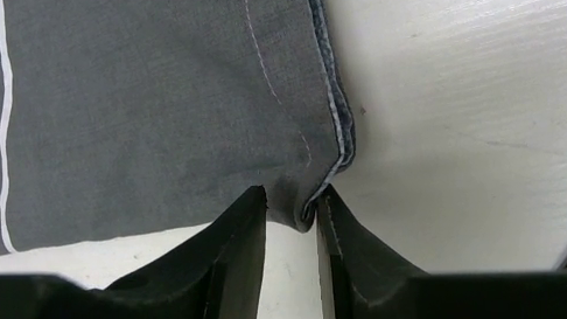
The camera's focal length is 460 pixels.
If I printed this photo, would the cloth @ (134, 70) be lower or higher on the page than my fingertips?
In the photo, the cloth @ (134, 70) appears higher than the fingertips.
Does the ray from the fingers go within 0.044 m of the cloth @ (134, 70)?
No
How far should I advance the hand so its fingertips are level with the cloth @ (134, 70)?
Around 2.5 in forward.
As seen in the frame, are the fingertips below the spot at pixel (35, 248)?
No.
